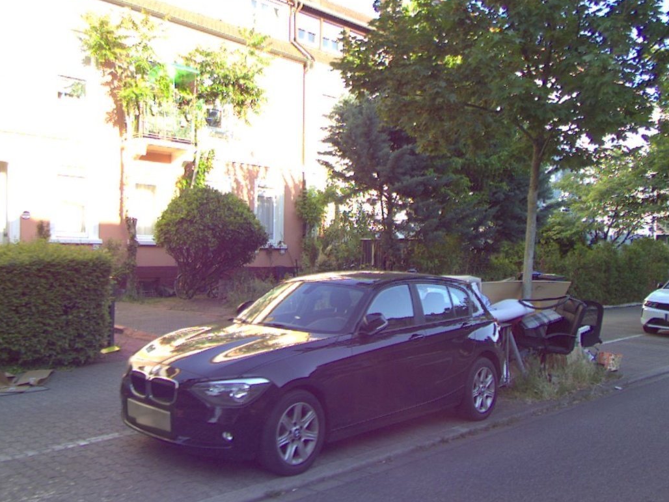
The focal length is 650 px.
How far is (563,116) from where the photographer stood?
8646 mm

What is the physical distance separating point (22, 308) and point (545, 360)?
673 cm

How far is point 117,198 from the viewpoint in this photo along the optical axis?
17075 millimetres

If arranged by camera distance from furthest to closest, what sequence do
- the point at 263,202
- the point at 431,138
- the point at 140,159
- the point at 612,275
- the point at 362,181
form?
1. the point at 612,275
2. the point at 263,202
3. the point at 140,159
4. the point at 362,181
5. the point at 431,138

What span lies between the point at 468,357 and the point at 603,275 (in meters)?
19.2

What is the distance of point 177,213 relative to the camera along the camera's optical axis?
49.9ft

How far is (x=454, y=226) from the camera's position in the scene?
1457 centimetres

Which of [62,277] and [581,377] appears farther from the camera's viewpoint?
[581,377]

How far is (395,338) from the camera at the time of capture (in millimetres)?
5649

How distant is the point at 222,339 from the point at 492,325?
10.3 feet

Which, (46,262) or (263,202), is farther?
(263,202)

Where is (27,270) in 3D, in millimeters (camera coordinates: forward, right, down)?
(7709, -3893, 235)

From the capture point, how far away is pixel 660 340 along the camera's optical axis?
46.3ft

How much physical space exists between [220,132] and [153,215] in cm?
327

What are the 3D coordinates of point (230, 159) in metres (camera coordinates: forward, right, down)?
(20.13, -3.28, -2.79)

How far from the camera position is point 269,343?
4.95 meters

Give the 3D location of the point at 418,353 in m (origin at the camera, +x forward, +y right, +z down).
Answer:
(5.89, 0.72, 0.87)

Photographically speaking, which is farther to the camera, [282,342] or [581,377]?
[581,377]

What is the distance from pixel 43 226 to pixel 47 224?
17 centimetres

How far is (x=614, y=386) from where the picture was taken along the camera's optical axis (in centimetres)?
900

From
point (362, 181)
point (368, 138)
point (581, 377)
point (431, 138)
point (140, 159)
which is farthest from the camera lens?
point (140, 159)

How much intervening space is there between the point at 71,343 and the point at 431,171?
8.34m

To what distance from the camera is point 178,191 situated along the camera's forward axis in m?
18.6
